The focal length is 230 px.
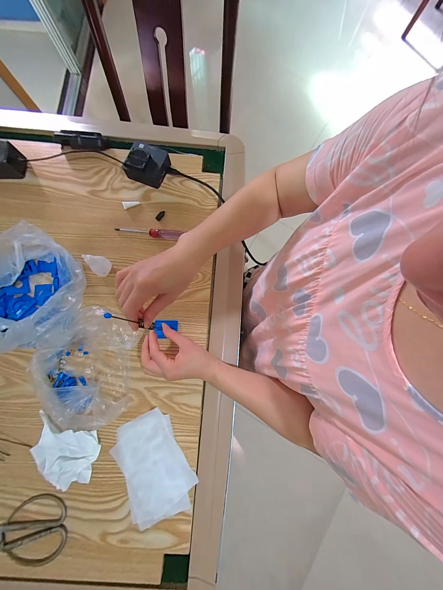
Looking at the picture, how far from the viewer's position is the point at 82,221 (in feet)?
1.600

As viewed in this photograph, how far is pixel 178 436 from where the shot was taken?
409mm

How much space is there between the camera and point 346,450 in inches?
10.15

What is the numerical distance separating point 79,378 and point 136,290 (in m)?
0.272

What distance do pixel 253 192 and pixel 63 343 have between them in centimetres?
41.8

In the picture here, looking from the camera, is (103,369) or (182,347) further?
(103,369)

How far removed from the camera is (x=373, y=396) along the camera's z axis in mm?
212

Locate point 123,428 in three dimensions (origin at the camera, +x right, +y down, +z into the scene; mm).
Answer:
(-175, 239, 410)

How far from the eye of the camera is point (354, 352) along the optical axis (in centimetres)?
23.4

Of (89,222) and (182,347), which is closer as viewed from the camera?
(182,347)

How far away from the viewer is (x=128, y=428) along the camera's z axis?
0.410 m

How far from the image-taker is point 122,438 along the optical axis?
0.407 m

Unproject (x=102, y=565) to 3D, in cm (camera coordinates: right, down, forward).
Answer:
(-19.4, 44.2, 37.4)

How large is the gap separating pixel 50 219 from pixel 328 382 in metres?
0.597

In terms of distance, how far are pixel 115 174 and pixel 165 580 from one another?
76.0 centimetres

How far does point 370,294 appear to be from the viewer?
8.82 inches

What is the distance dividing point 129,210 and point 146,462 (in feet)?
1.598

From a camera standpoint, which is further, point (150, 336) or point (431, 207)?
point (150, 336)

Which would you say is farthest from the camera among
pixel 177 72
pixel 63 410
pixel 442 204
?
pixel 177 72

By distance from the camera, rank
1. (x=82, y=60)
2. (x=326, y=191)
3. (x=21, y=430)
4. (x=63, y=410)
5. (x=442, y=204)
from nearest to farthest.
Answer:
(x=442, y=204), (x=326, y=191), (x=63, y=410), (x=21, y=430), (x=82, y=60)

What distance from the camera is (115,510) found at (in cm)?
38.7

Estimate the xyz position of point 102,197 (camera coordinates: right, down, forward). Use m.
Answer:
(-0.257, -0.212, 0.500)

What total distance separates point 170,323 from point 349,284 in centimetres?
31.6
